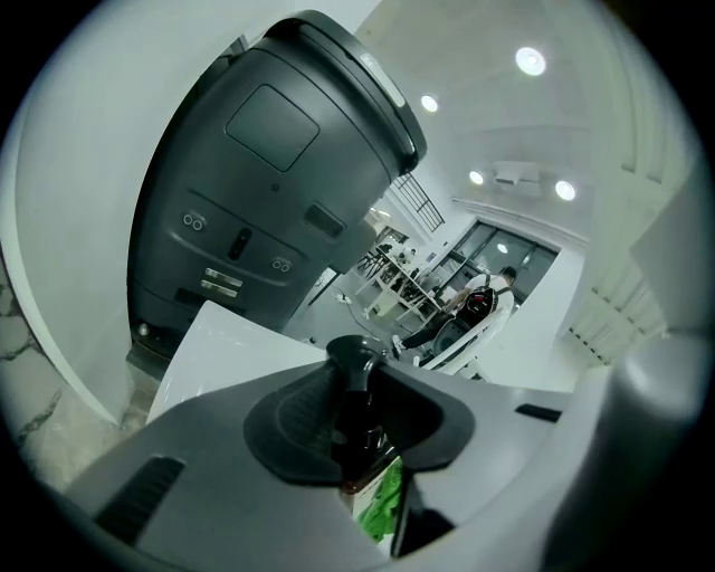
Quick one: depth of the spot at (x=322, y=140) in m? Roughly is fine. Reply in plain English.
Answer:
The z-distance from the camera to the spot at (x=322, y=140) is 0.3 meters.
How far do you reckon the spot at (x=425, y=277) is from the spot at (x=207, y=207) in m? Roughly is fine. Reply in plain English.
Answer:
The actual distance between the spot at (x=425, y=277) and the spot at (x=207, y=207) is close to 5.5 meters.
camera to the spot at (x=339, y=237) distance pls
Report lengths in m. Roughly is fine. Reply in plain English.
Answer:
The depth of the spot at (x=339, y=237) is 0.5 meters.
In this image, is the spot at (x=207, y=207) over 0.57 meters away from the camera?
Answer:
nope
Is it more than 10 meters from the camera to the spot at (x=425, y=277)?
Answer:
nope
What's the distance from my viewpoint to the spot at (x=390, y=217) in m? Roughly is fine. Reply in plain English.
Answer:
From the look of it, the spot at (x=390, y=217) is 5.5 meters from the camera.
